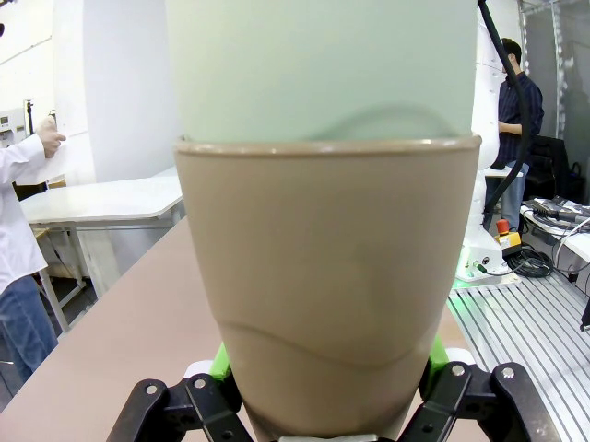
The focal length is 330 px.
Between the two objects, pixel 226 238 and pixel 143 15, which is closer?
pixel 226 238

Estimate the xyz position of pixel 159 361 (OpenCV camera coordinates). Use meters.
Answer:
(-0.189, 0.164, 0.397)

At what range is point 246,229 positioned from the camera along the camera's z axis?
6.6cm

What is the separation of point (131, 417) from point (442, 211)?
3.77 inches

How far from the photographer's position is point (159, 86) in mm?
2394

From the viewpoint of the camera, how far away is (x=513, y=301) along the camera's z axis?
69.9 centimetres

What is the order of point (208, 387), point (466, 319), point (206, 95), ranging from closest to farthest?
point (206, 95) < point (208, 387) < point (466, 319)

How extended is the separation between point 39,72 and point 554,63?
5110mm

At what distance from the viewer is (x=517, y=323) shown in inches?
24.42

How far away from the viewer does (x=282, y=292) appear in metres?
0.07

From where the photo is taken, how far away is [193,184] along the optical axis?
2.67 inches

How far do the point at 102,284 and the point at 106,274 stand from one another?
0.10 meters

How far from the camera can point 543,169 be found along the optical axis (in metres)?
2.34

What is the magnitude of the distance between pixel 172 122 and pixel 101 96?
1079 millimetres

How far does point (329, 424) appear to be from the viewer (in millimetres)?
89

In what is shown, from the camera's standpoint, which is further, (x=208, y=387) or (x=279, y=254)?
(x=208, y=387)

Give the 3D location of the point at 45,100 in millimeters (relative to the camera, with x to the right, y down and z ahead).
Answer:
(-2396, -1287, 2280)

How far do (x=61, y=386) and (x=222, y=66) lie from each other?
1.543 ft

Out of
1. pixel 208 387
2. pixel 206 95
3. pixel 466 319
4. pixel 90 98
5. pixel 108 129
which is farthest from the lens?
pixel 108 129

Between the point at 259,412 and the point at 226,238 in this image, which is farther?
the point at 259,412

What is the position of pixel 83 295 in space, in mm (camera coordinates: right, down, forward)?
(-1716, 449, 2215)

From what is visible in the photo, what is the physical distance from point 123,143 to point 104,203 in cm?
97.3

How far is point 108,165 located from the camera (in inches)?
71.17
